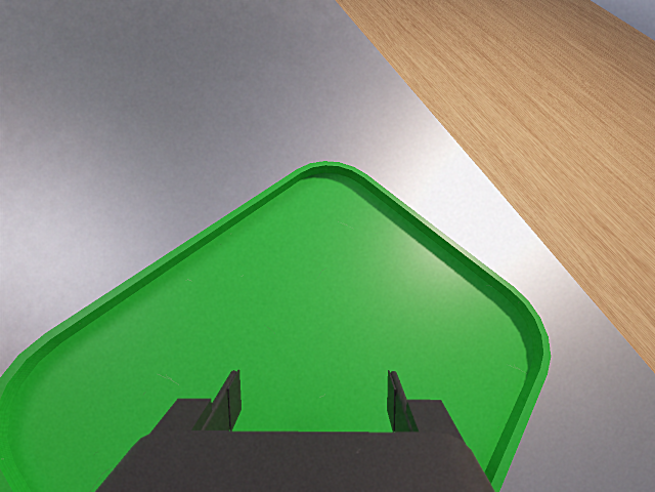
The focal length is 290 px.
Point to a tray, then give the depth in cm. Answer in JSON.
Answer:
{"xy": [292, 331], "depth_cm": 20.9}

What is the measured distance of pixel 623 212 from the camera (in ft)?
5.073

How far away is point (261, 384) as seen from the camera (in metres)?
0.189

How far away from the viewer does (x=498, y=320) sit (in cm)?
23.8

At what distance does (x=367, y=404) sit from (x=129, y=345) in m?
0.160

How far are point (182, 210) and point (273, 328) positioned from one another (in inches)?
5.07

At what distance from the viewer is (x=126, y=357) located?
0.607 feet

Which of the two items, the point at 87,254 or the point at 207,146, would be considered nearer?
the point at 87,254

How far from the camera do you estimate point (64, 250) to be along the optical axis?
216mm

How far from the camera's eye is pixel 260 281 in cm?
22.4

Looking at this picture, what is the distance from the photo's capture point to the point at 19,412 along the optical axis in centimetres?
16.4

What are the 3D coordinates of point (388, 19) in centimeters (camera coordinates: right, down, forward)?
(47.2, -175.0, 226.7)

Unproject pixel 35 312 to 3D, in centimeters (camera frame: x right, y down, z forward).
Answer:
(-19.3, 4.4, 19.3)

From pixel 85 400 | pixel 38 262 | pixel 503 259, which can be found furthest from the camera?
pixel 503 259

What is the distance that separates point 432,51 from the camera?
83.35 inches

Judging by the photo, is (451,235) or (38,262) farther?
(451,235)

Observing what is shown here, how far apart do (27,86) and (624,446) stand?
0.598 meters

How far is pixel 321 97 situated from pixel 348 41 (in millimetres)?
151
